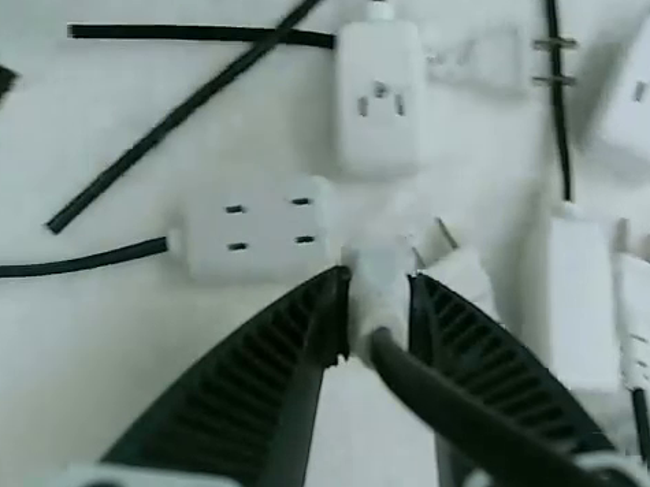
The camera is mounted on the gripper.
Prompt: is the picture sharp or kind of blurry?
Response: kind of blurry

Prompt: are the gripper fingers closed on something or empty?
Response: closed on something

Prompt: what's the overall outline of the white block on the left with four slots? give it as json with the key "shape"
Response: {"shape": "rectangular"}

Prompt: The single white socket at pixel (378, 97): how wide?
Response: 28 millimetres.

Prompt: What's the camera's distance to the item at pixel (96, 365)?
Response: 207 millimetres.

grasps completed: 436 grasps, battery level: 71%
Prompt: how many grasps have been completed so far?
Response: 436 grasps have been completed so far.

